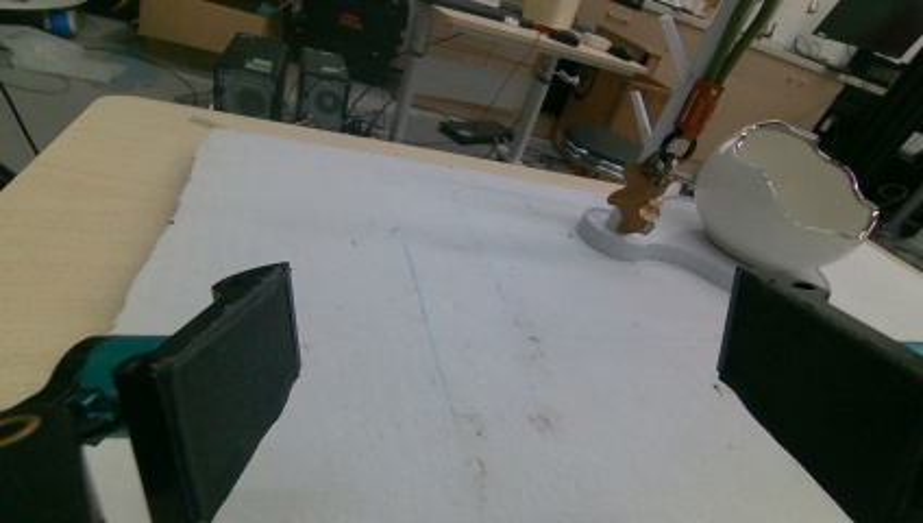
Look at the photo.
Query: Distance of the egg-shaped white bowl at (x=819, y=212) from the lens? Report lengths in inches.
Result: 16.4
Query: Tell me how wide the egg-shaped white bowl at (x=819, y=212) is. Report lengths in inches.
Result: 4.9
